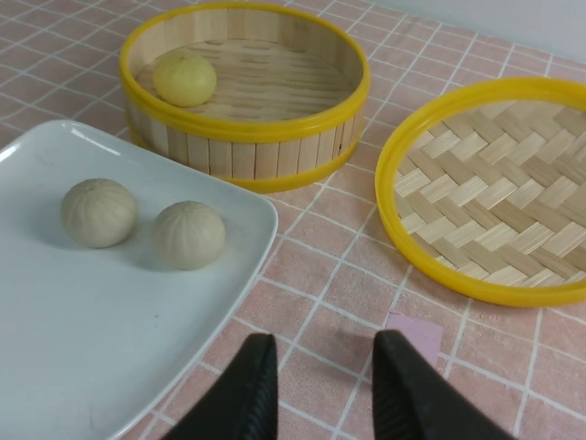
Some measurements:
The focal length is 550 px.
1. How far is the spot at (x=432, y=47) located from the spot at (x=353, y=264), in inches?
14.8 inches
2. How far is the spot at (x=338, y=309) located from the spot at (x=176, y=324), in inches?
4.4 inches
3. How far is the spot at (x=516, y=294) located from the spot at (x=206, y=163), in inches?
10.0 inches
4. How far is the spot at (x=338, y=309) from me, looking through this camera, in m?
0.385 metres
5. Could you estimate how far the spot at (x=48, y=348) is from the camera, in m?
0.347 metres
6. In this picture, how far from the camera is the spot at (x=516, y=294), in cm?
37.9 centimetres
